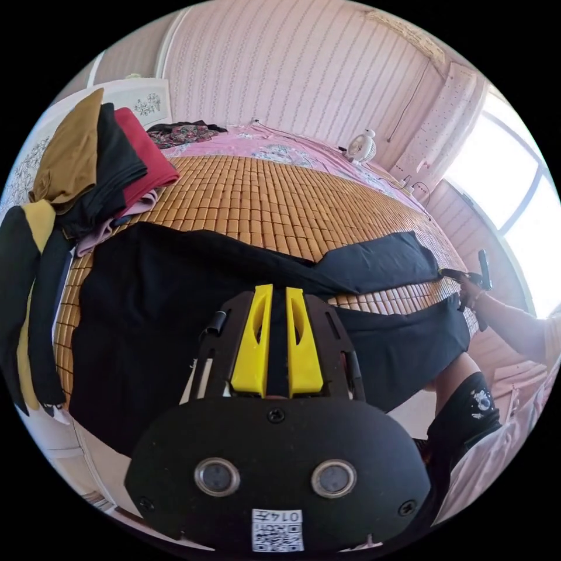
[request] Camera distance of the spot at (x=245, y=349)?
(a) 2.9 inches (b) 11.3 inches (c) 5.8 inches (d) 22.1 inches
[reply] (a)
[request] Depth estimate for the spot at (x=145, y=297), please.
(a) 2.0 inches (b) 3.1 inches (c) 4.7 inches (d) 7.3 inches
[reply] (d)
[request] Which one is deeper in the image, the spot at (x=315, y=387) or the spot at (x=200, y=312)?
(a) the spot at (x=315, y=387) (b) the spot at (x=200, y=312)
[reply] (b)
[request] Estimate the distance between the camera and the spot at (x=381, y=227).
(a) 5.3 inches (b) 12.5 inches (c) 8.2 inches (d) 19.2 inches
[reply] (d)
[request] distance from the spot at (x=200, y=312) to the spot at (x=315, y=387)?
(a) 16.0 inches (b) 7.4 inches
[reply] (b)
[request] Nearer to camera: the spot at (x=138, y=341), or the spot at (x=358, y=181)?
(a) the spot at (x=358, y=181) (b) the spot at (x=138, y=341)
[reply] (b)
